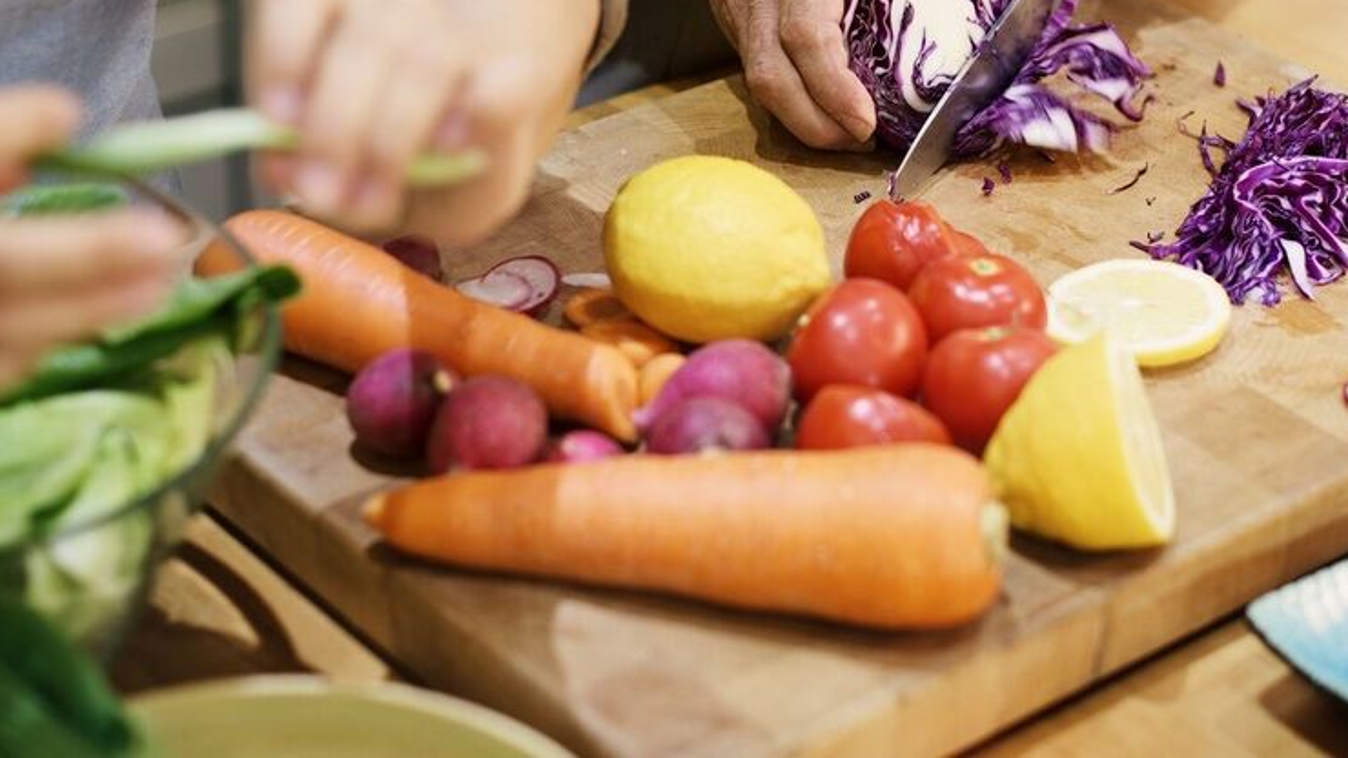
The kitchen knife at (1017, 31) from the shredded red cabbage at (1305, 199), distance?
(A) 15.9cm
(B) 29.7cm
(A) 15.9cm
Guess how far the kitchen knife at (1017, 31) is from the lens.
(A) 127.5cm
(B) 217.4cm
(A) 127.5cm
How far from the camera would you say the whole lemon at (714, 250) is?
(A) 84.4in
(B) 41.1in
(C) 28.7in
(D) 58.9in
(B) 41.1in
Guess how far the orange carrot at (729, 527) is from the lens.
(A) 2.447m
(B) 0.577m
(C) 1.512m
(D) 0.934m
(D) 0.934m
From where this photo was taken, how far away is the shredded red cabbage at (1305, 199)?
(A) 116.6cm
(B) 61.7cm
(A) 116.6cm
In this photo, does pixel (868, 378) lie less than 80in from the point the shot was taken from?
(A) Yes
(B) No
(A) Yes
